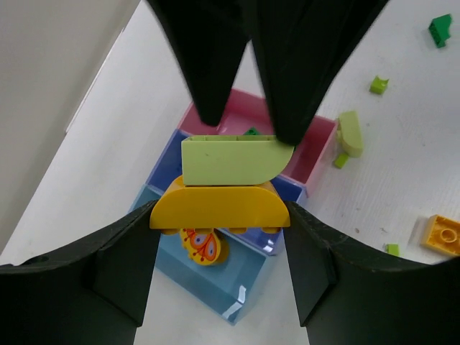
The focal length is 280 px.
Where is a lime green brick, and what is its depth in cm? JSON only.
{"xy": [233, 160], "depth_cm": 11.9}
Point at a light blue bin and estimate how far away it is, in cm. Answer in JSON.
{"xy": [223, 295], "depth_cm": 32.5}
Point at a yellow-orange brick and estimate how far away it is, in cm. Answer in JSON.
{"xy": [219, 205], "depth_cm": 12.4}
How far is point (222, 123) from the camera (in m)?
0.400
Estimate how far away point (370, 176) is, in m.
0.327
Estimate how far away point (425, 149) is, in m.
0.316
